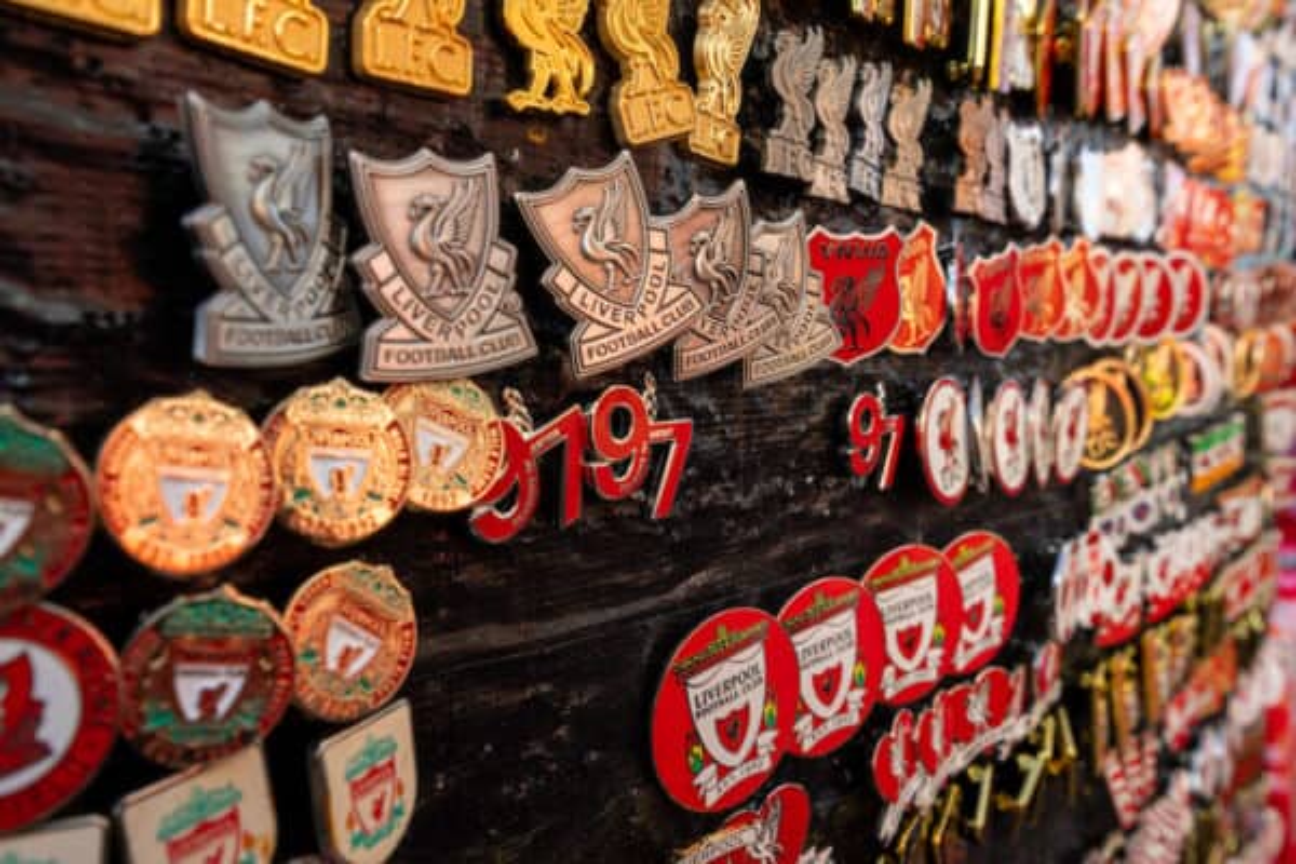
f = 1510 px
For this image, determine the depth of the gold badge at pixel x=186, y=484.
14.9 cm.
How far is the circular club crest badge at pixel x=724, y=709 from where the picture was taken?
22.2 cm.
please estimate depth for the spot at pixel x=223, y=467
15.2 cm.
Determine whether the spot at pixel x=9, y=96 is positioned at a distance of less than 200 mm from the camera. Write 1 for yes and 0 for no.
1
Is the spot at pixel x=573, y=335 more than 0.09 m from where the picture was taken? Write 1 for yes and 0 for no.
1
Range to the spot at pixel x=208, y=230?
14.9 cm.
